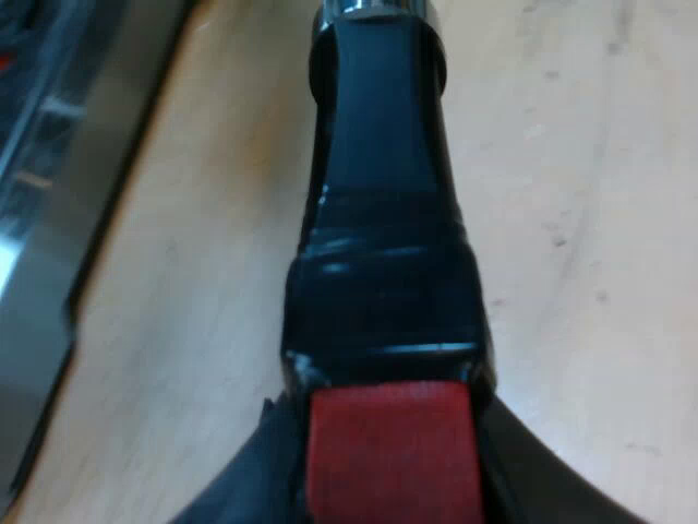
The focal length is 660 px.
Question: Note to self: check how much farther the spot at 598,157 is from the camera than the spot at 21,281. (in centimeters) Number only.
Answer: 6.2

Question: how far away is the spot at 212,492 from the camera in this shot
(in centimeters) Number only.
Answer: 8.0

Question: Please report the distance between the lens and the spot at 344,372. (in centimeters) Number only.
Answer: 8.7

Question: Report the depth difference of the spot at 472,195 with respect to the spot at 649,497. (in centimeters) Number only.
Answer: 4.2

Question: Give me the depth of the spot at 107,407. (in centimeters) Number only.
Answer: 23.9

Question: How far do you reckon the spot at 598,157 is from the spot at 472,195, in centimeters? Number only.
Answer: 5.4

